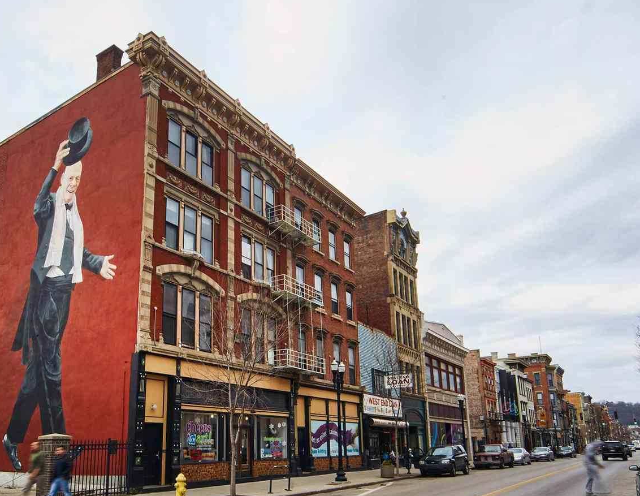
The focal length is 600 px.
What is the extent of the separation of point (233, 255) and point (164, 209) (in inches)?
173

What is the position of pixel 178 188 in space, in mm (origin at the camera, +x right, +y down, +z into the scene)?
(-5795, -2460, 24936)

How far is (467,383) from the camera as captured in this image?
63779 millimetres

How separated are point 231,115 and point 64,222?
8887 millimetres

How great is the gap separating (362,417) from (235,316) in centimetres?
1375

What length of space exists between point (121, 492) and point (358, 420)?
1873cm

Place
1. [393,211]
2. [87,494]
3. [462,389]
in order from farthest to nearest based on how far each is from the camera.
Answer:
[462,389]
[393,211]
[87,494]

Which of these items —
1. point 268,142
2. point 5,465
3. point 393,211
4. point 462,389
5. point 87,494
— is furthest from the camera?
point 462,389

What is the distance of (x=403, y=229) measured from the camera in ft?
159

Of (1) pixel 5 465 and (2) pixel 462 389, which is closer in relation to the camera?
(1) pixel 5 465

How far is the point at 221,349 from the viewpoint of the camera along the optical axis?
24.9m

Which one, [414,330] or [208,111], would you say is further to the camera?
[414,330]

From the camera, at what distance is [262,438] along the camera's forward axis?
87.9 feet

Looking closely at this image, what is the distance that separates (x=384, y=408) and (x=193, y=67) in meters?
23.8

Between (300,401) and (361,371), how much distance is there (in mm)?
7836

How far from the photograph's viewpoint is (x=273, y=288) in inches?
1160

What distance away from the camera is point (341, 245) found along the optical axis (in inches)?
1496

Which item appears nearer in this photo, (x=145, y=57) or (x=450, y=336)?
(x=145, y=57)

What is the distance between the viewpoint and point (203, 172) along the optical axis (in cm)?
2680

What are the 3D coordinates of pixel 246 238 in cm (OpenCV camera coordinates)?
(-352, -42, 2877)

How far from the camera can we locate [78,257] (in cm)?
2506

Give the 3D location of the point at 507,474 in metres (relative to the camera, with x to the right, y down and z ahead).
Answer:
(9.91, 11.96, 30.87)

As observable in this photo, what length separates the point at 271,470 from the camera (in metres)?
26.7
